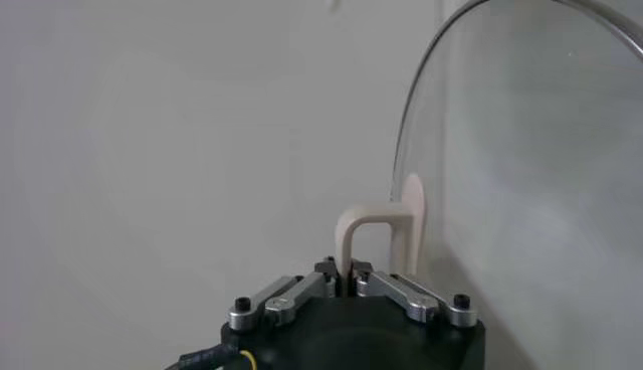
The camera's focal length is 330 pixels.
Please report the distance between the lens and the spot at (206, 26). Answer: 51.0 cm
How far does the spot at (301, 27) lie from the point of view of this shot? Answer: 51.3 cm
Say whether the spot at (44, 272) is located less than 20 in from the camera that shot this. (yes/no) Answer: no
